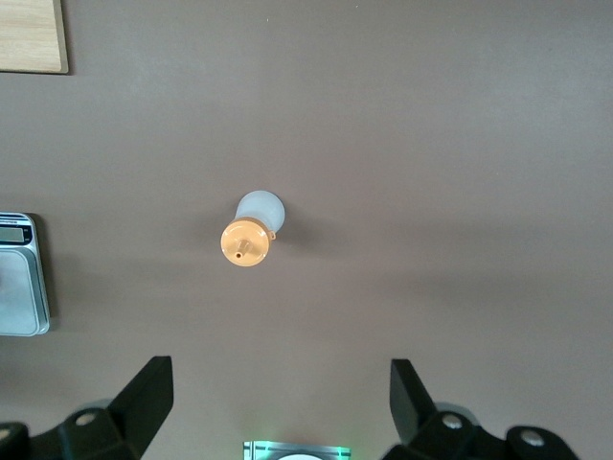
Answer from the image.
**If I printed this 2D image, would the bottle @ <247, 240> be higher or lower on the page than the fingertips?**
In the 2D image, the bottle @ <247, 240> appears higher than the fingertips.

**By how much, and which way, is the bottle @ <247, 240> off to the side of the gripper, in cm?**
From here, 5.3 cm left.

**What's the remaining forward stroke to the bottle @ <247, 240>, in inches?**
9.5 in.

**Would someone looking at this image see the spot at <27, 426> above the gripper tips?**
No.

